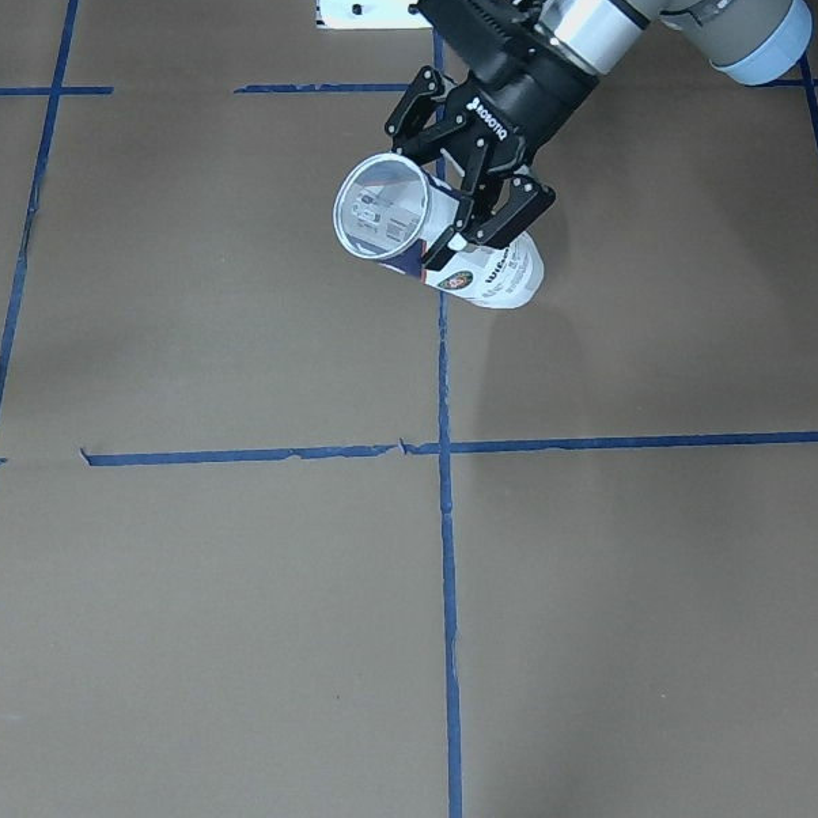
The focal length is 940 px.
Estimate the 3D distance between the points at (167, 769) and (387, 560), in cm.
22.6
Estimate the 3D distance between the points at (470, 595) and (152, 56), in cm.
65.7
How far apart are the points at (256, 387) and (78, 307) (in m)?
0.190
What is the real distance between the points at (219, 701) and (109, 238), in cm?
44.5
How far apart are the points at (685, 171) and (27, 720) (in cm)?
76.5
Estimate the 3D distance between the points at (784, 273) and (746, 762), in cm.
44.6
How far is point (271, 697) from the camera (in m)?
0.748
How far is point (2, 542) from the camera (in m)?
0.782
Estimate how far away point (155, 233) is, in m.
0.911
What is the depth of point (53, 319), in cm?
86.8
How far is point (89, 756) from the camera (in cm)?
72.2
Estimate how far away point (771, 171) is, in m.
0.970
